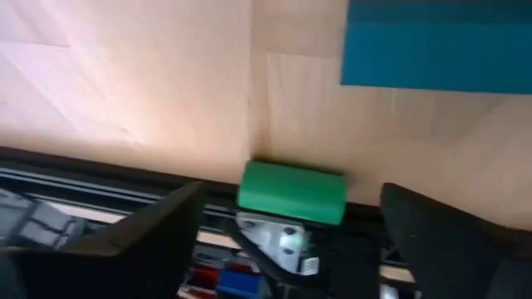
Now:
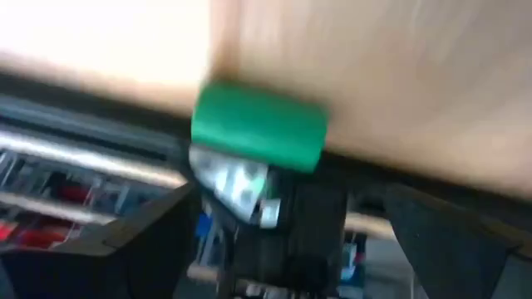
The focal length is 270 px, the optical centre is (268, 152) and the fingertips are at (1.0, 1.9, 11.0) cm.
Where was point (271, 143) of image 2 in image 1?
[303, 206]
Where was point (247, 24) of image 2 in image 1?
[273, 119]
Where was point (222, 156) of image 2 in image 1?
[265, 218]
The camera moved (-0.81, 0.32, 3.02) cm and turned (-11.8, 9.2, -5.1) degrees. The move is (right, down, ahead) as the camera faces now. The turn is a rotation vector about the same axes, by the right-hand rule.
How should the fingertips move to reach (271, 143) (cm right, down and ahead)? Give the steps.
Match in image 1: (303, 206)
Lens distortion: small
Corrected for the turn = (303, 206) rotated by (11.8, -9.2, 5.1) degrees = (257, 150)
Shift in x = 257 - 271 = -14 px
Pixels from centre = 257 - 268 = -11 px
Depth = (focal length * move right - pixels from centre * move ahead) / shift = (270 * (-0.81) - (-11) * 3.02) / (-14) = (-218.7 - (-33.22)) / (-14) = -185.48 / (-14) = 13.2 cm
Right of the camera = (x - centre x) * depth / focal length = (271 - 268) * 13.2 / 270 = 0.1 cm
Down from the camera = (y - centre y) * depth / focal length = (143 - 152) * 13.2 / 270 = -0.4 cm
From the fingertips = (right, down, depth) - fingertips = (0.1, -0.4, 13.2) - (1.0, 1.9, 11.0) = (-0.9, -2.3, 2.2) cm
Would closing now pinch that exact spot? no
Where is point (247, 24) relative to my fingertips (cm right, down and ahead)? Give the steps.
Match in image 1: (273, 119)
Lens distortion: small
Corrected for the turn = (273, 119) rotated by (11.8, -9.2, 5.1) degrees = (234, 58)
Shift in y = 58 - 24 = 34 px
Pixels from centre = 58 - 152 = -94 px
Depth = (focal length * move down - pixels from centre * move ahead) / shift = (270 * 0.32 - (-94) * 3.02) / 34 = (86.4 - (-283.88)) / 34 = 370.28 / 34 = 10.9 cm
Right of the camera = (x - centre x) * depth / focal length = (247 - 268) * 10.9 / 270 = -0.8 cm
Down from the camera = (y - centre y) * depth / focal length = (24 - 152) * 10.9 / 270 = -5.2 cm
From the fingertips = (right, down, depth) - fingertips = (-0.8, -5.2, 10.9) - (1.0, 1.9, 11.0) = (-1.8, -7.1, -0.1) cm
Would closing now pinch that exact spot? no
